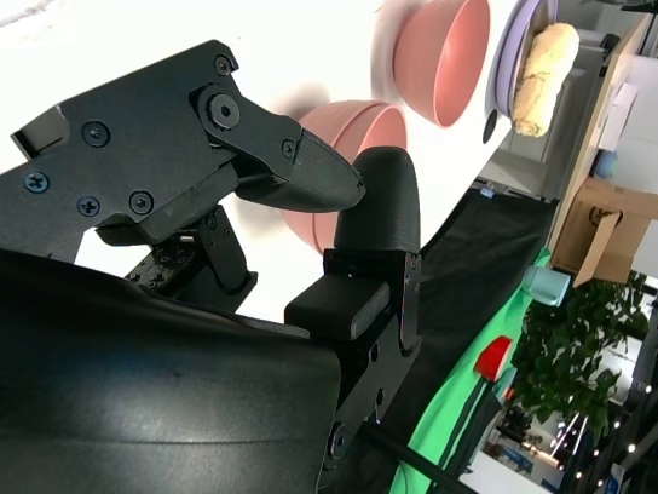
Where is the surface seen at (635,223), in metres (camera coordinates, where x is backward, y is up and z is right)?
(-1.864, 0.096, 1.243)

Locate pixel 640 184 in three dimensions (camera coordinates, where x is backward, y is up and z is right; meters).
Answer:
(-1.981, 0.269, 1.343)

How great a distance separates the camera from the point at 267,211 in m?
0.358

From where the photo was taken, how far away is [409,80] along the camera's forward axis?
1.339 ft

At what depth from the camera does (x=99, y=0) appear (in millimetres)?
206

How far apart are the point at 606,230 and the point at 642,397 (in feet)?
13.203

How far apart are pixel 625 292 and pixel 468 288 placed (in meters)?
3.313

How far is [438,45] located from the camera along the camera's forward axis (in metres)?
0.376

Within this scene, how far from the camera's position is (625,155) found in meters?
1.949

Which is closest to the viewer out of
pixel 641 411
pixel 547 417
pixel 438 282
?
pixel 438 282

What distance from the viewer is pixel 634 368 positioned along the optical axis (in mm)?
4836

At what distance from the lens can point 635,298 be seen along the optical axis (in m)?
3.604

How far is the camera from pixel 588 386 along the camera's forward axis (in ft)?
11.074

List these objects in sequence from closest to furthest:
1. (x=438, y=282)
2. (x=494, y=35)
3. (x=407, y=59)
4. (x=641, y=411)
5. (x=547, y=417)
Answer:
(x=407, y=59), (x=494, y=35), (x=438, y=282), (x=547, y=417), (x=641, y=411)

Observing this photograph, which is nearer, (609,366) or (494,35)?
(494,35)

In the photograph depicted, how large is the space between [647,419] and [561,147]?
4365mm

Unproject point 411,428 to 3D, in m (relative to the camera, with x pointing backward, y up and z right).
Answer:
(-0.834, -0.319, 0.146)

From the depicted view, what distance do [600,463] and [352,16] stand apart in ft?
19.235

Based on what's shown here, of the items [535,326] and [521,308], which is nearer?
[521,308]

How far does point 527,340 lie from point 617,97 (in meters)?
2.247

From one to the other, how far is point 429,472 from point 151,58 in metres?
0.739

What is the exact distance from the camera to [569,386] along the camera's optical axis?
3.387 metres

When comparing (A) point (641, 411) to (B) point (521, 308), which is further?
(A) point (641, 411)
